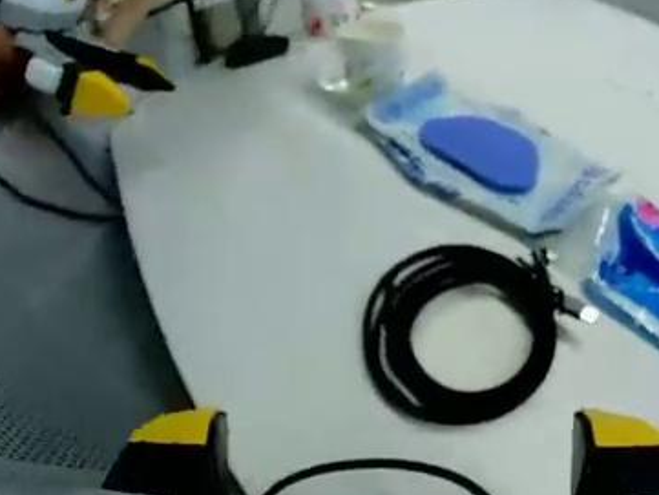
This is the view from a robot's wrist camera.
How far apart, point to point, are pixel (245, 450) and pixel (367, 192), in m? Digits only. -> 0.194
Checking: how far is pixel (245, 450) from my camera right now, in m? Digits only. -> 0.173
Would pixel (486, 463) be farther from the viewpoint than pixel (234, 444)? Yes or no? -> no
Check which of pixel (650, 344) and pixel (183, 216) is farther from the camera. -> pixel (183, 216)
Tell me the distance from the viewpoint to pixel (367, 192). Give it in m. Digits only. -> 0.283
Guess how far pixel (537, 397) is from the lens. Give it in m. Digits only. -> 0.164
